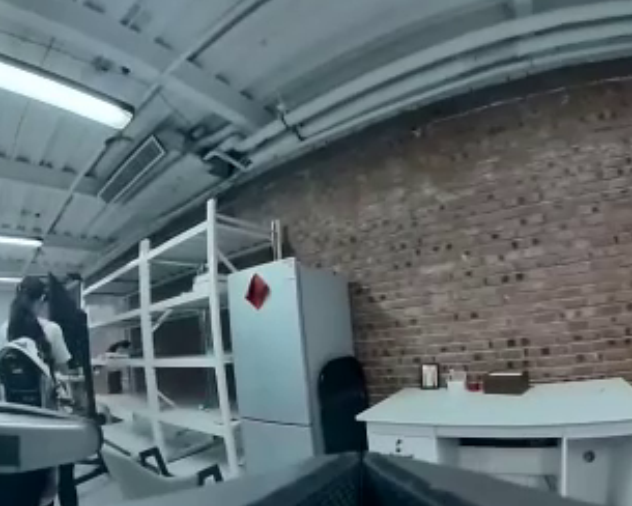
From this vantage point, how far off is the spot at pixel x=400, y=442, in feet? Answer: 3.7 ft
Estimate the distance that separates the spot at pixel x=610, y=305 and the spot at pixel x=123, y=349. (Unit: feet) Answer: 15.4 ft
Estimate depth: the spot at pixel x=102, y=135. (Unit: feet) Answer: 7.9 ft
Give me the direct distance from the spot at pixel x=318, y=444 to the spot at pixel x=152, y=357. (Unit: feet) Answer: 5.2 ft
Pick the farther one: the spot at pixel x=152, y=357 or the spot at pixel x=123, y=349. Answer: The spot at pixel x=123, y=349
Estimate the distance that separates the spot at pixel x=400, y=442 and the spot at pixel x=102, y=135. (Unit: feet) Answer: 10.1 ft
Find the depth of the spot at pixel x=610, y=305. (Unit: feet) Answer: 3.7 ft
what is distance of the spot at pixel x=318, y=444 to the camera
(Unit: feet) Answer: 4.4 ft
